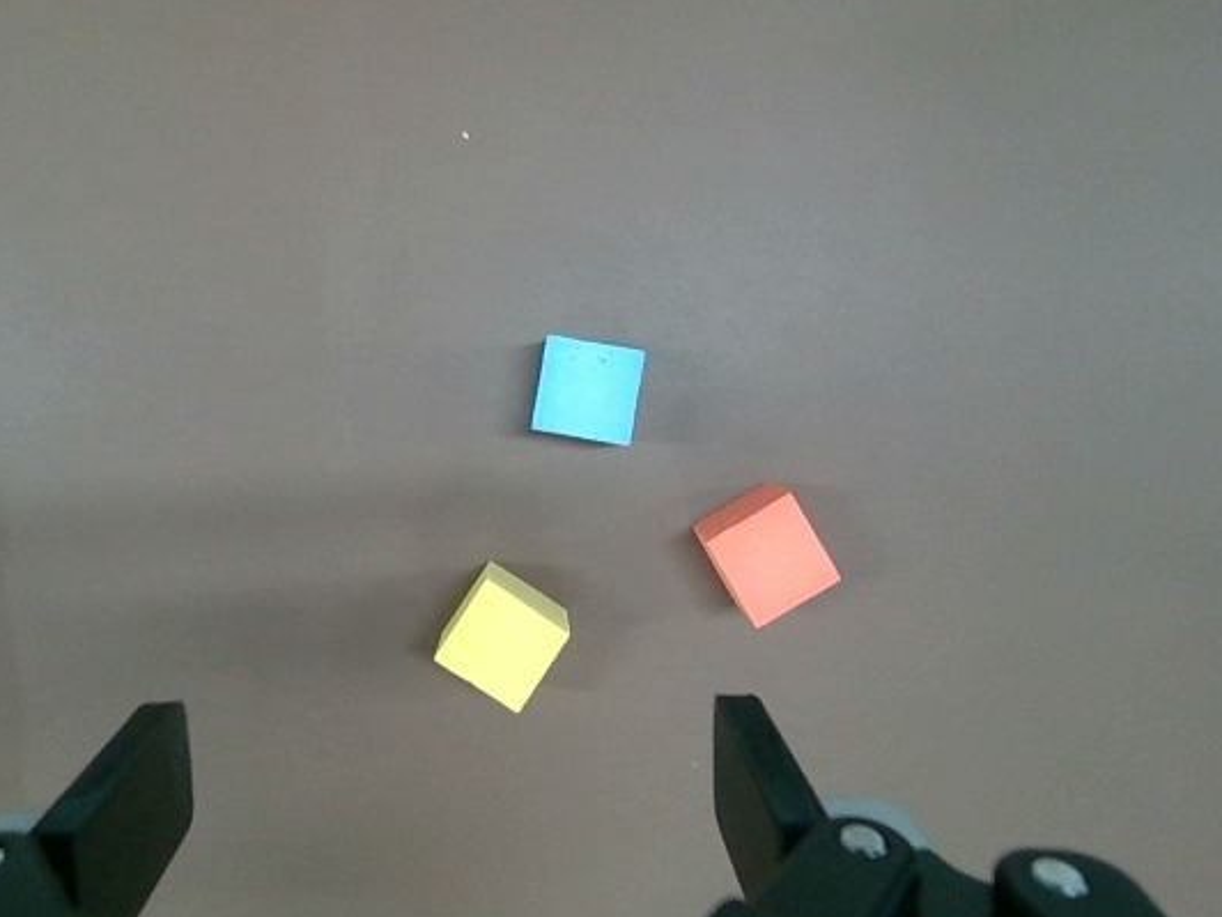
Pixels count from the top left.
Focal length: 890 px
For a robot that picked up the orange cube @ (772, 564), which way would it carry it to reach the yellow block @ (508, 633), left or right in the frame?
=> left
To get the yellow block @ (508, 633) to the blue block @ (589, 384), which way does it have to go in the frame: down or up?
=> up
Image-space vertical direction of the orange cube @ (772, 564) relative to the blue block @ (589, 384): up or down?
=> down
In this gripper camera view, is the blue block @ (589, 384) too wide to fit between fingers that open to 3 centimeters? Answer yes or no.
=> yes
Is the yellow block @ (508, 633) too wide relative to a 3 centimeters gripper opening? Answer yes or no.
=> yes
From this view, does the orange cube @ (772, 564) appear narrower than 2.7 centimeters? Answer yes or no.
=> no
